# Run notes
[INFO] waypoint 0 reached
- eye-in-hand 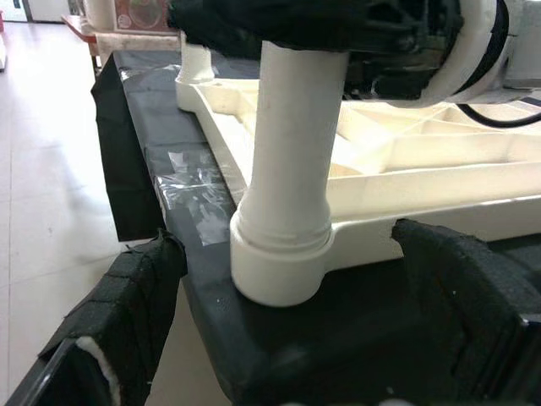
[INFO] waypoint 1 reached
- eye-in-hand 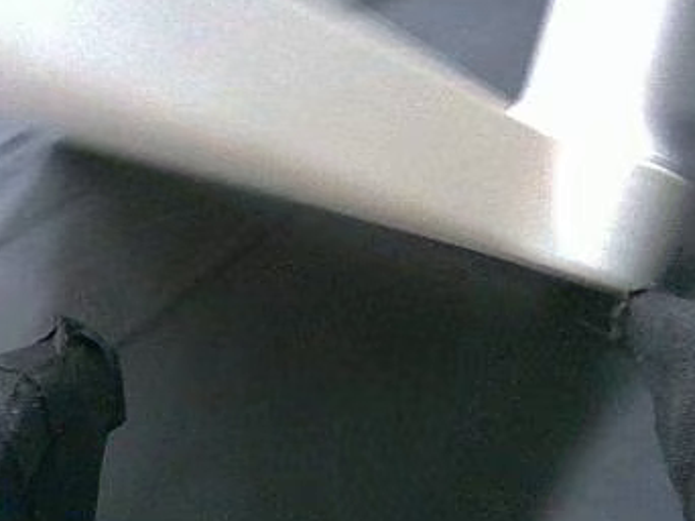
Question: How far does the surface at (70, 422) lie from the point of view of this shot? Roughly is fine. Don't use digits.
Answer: eighty-seven millimetres

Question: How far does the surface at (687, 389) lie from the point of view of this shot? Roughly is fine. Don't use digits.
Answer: ninety-two millimetres

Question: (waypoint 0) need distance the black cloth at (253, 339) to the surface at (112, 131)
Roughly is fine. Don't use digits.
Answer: seven hundred sixty millimetres

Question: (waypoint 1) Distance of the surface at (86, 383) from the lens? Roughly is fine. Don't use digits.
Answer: ninety-two millimetres

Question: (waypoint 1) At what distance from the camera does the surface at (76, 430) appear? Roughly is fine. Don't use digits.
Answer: eighty-nine millimetres

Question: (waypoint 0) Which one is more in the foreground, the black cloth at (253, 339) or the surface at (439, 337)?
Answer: the surface at (439, 337)

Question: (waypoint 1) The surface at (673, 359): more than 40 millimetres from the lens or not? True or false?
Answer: true

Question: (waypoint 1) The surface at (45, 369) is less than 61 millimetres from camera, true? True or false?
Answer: false

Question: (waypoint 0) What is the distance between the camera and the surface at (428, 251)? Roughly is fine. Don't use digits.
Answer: eighty-seven millimetres

